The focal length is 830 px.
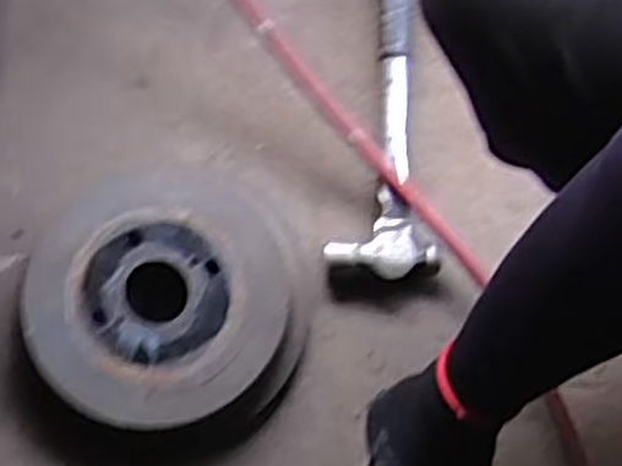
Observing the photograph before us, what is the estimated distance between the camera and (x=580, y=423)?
708mm

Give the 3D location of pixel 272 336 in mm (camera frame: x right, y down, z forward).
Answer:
(-31, 83, 660)

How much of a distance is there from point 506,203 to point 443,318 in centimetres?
11.9

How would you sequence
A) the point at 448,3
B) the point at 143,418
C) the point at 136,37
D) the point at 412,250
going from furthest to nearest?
the point at 136,37
the point at 412,250
the point at 143,418
the point at 448,3

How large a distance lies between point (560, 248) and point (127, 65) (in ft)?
1.652

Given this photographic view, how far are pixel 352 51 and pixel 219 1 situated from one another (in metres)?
0.132

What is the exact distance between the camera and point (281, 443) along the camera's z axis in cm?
69.7

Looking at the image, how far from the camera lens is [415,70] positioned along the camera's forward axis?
2.502 ft

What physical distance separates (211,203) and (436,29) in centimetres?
26.5

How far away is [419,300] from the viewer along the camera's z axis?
0.729 m

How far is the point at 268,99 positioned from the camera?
0.772m

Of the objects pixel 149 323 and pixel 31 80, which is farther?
pixel 31 80

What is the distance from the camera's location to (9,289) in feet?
2.416

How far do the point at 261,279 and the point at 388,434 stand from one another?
6.42 inches

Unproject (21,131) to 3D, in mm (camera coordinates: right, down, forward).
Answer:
(-259, -91, 754)

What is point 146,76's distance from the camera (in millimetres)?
787

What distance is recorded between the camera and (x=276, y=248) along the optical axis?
70.1cm

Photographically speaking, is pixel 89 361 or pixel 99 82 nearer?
pixel 89 361

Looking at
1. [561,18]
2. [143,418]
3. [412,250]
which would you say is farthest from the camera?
[412,250]

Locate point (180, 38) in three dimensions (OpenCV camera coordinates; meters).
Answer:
(-0.123, -0.183, 0.795)

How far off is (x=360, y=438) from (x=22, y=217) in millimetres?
357

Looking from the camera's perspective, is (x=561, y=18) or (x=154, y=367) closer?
(x=561, y=18)

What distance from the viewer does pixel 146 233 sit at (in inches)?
27.28
